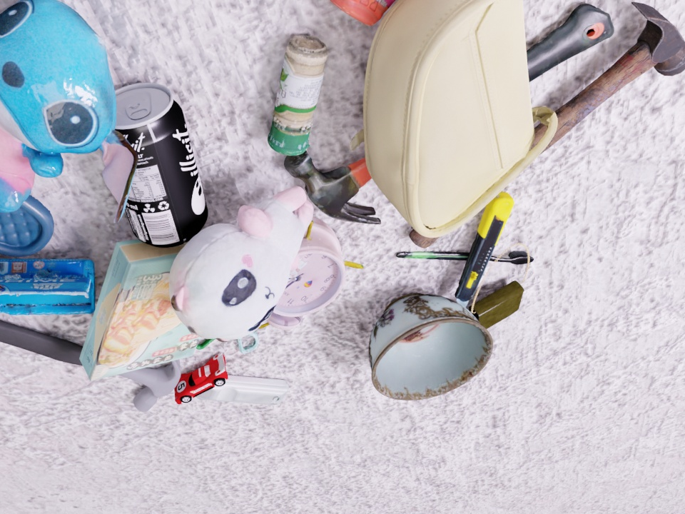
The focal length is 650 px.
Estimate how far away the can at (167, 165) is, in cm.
62.5
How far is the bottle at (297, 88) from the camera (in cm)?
61.9
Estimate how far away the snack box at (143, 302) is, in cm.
74.9
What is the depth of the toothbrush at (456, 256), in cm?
83.6
